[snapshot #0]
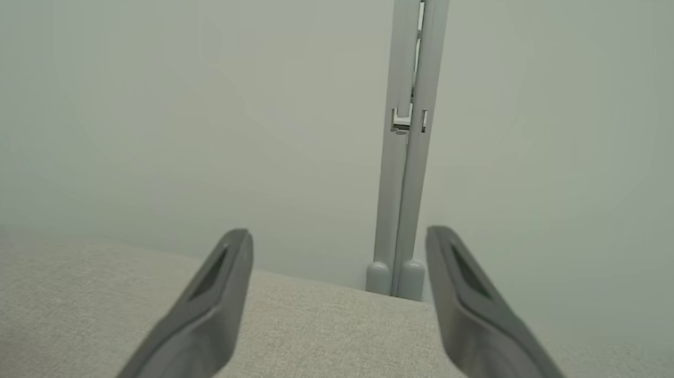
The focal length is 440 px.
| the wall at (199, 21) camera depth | 0.669 m |
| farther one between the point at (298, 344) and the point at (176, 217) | the point at (176, 217) |
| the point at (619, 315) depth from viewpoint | 0.671 m |
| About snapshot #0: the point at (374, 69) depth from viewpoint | 0.632 m |
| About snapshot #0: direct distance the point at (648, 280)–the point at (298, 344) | 0.575 m |
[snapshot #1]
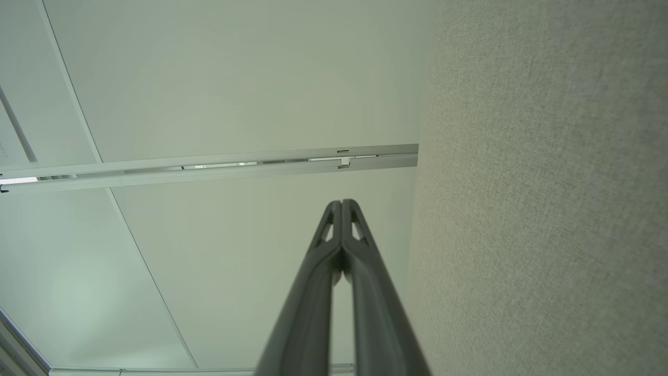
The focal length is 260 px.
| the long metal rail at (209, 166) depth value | 0.577 m |
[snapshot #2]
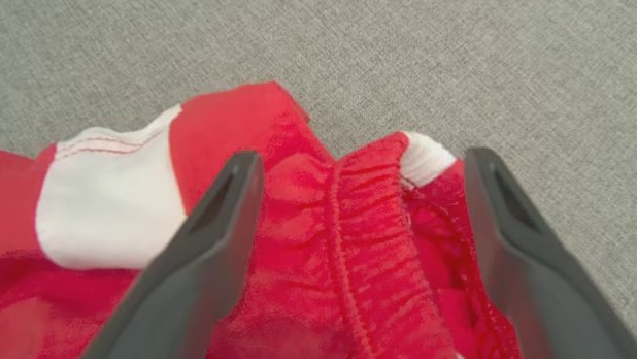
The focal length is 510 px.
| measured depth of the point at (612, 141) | 0.190 m |
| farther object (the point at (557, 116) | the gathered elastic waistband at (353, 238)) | the point at (557, 116) |
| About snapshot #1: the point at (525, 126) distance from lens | 0.153 m |
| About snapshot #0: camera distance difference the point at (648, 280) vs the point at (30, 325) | 0.307 m |
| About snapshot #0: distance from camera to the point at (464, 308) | 0.081 m |
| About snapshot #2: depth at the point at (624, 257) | 0.174 m |
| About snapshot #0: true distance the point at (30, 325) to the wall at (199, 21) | 0.495 m |
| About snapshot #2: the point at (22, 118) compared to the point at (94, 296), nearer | the point at (94, 296) |
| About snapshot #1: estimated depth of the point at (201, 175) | 0.577 m |
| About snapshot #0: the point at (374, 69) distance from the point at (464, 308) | 0.584 m |
